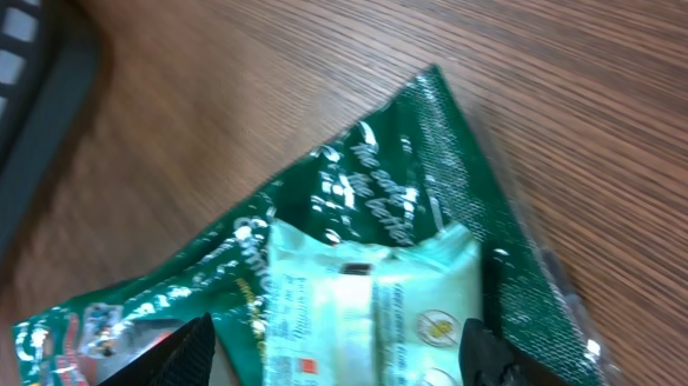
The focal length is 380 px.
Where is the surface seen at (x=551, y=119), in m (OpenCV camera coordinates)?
(0.072, -0.026, 0.134)

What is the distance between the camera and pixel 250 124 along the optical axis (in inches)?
7.96

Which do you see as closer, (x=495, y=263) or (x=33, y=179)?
(x=495, y=263)

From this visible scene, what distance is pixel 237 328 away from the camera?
16.0 cm

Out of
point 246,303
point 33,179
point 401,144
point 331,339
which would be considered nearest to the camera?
point 331,339

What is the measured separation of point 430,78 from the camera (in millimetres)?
139

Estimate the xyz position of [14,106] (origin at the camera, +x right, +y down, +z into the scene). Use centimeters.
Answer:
(-22.5, -5.9, 25.4)

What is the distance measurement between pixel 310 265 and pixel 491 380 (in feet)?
0.219

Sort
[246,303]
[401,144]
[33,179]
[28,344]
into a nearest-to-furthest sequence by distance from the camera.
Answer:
[401,144]
[246,303]
[28,344]
[33,179]

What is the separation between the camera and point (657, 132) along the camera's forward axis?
0.392 feet

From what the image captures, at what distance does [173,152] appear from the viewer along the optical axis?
228 millimetres

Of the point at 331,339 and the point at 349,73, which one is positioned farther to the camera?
the point at 349,73

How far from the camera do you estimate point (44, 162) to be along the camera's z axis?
0.297 meters

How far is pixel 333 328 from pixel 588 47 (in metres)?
0.128

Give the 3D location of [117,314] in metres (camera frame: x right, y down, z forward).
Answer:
(-0.113, 0.061, 0.186)

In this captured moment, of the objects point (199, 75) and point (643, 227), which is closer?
point (643, 227)

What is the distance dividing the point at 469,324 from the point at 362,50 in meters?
0.131

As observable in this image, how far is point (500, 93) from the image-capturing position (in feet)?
0.473

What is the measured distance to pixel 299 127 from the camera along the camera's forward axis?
0.610 feet

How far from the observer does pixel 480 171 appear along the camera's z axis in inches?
4.94

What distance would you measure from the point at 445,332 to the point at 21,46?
0.297 m

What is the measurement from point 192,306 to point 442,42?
15.8cm

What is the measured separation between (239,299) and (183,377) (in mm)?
89
